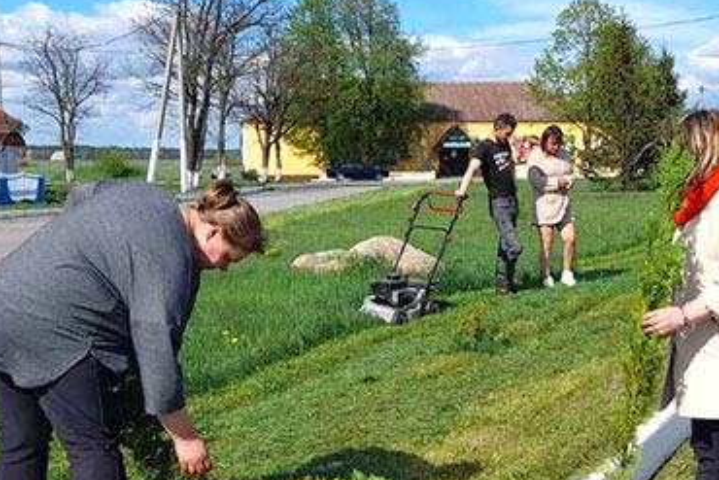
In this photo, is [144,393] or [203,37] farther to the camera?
[203,37]

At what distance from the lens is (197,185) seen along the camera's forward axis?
172 ft

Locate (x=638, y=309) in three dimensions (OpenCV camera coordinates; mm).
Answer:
(1007, 253, 4047)

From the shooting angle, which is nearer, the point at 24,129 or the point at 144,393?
the point at 144,393

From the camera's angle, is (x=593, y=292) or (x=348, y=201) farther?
(x=348, y=201)

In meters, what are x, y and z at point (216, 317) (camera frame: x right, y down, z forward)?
(-1.24, 0.68, 9.89)

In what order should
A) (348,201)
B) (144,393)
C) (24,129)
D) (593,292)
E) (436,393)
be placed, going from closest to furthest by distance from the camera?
(144,393)
(436,393)
(593,292)
(348,201)
(24,129)

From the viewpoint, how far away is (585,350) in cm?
856

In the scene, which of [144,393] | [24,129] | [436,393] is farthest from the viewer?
[24,129]

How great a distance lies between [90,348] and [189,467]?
1.74 feet

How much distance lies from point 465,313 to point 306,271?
11.9 ft

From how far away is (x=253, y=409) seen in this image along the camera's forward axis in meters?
7.09

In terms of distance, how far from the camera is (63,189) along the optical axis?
148ft

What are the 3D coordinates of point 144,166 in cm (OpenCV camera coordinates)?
(-1417, -485, 7547)

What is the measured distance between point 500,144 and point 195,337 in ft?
13.0

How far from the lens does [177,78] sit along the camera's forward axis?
170ft

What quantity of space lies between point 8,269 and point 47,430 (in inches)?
25.1

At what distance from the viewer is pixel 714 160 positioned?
4.10 meters

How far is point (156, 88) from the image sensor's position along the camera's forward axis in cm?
5947

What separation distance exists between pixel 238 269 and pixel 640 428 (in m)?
8.66

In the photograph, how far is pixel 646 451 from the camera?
5.65m

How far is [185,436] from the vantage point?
12.6 ft

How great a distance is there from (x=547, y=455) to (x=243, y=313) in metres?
4.89
